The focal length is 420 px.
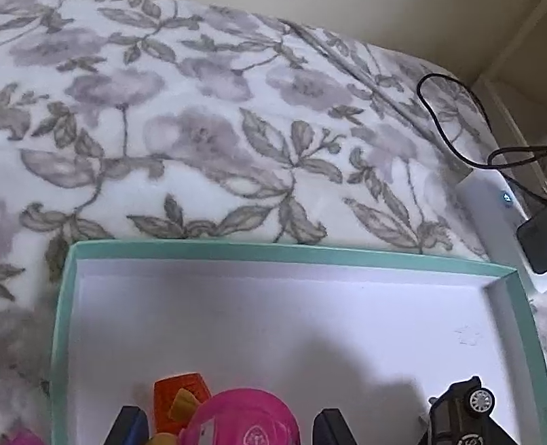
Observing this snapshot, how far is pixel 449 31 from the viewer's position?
48.4 centimetres

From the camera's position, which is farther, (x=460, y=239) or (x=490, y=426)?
(x=460, y=239)

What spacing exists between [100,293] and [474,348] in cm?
23.5

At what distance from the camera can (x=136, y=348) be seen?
0.179 metres

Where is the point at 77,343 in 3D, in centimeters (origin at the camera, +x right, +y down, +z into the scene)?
(-9.0, 5.3, 17.0)

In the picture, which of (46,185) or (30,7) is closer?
(46,185)

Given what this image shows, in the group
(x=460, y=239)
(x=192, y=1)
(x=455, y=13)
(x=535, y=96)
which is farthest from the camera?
(x=535, y=96)

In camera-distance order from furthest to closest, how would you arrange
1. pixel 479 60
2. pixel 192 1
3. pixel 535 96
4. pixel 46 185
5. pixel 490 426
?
pixel 535 96
pixel 479 60
pixel 192 1
pixel 46 185
pixel 490 426

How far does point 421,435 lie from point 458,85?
0.439 meters

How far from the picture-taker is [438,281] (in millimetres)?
263

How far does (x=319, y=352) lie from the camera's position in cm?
21.0

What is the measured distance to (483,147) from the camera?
16.38 inches

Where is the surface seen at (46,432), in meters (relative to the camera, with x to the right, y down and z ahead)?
(-0.098, 0.088, 0.145)

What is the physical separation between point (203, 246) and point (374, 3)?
40.6cm

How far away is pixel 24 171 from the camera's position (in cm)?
21.2

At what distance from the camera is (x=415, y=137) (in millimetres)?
361

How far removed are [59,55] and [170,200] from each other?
168mm

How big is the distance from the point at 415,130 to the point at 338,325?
0.739 ft

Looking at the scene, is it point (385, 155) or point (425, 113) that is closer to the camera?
point (385, 155)

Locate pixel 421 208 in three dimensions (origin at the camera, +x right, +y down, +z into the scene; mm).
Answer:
(114, -14, 309)

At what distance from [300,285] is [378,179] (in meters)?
0.121

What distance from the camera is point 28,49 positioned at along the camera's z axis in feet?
0.898

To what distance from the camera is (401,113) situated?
37.7 centimetres
